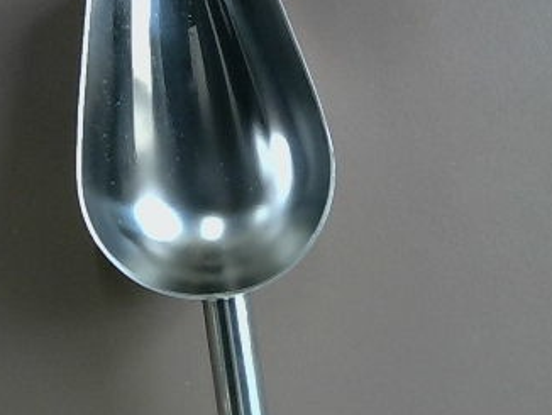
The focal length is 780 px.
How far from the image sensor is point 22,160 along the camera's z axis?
1.072ft

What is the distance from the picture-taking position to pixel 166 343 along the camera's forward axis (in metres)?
0.34

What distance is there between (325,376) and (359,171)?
90 mm

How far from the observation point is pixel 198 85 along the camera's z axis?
12.07 inches

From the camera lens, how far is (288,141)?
12.08 inches

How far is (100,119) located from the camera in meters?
0.30

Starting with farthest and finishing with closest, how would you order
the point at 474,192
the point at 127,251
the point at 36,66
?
the point at 474,192, the point at 36,66, the point at 127,251

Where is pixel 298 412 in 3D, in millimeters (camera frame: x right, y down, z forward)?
(10, 88, 351)

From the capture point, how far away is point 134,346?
0.34 metres

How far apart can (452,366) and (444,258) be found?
0.157 ft

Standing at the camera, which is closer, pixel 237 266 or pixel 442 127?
pixel 237 266

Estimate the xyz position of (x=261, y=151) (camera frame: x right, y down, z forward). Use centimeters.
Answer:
(-0.6, -2.2, 30.8)

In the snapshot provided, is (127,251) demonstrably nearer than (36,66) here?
Yes

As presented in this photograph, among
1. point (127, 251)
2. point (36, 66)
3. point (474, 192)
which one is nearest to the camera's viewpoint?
point (127, 251)

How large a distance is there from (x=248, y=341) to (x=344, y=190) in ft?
0.26

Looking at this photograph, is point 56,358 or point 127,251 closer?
point 127,251

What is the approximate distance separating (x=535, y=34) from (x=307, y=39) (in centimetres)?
9.9

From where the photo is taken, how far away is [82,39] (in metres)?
0.32

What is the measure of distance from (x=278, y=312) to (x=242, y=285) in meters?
0.05

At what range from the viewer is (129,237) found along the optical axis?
0.981 ft

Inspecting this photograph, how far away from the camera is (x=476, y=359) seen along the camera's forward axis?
1.166ft

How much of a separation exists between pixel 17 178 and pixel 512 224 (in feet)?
0.70

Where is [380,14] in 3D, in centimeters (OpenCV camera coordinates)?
(4.5, -8.3, 33.2)
